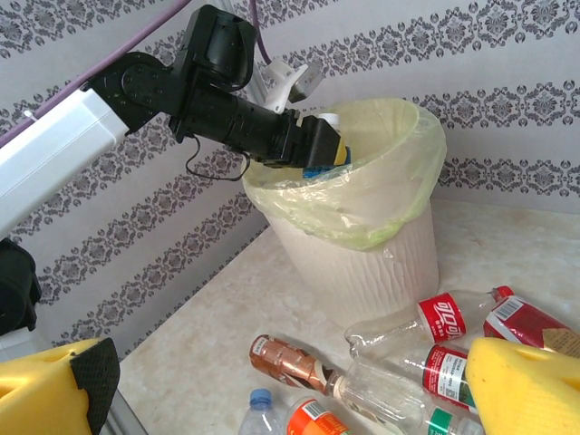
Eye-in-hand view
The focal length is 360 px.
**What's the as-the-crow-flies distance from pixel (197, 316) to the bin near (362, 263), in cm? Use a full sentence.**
The distance separating pixel (197, 316) and the bin near (362, 263) is roughly 45.0 centimetres.

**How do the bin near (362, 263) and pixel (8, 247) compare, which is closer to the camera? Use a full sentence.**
Weighing the bin near (362, 263) against pixel (8, 247) for camera distance, the nearer is pixel (8, 247).

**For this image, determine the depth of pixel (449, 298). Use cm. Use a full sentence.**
The estimated depth of pixel (449, 298) from the camera is 49.9 centimetres.

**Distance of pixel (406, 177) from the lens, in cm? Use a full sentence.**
The range from the camera to pixel (406, 177) is 41.1 centimetres.

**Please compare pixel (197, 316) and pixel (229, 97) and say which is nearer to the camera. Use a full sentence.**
In the depth comparison of pixel (197, 316) and pixel (229, 97), the closer one is pixel (229, 97).

